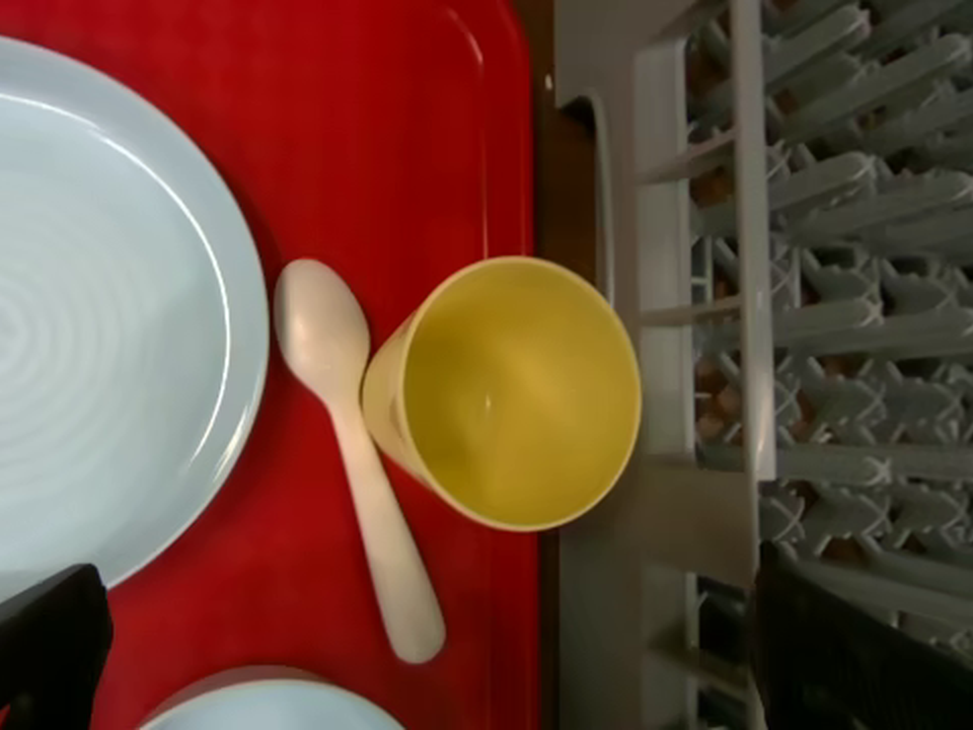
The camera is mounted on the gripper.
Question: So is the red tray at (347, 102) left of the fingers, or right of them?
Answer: Left.

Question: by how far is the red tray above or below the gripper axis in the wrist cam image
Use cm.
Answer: Up by 5.2 cm.

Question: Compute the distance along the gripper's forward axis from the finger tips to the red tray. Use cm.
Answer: 21.0 cm.

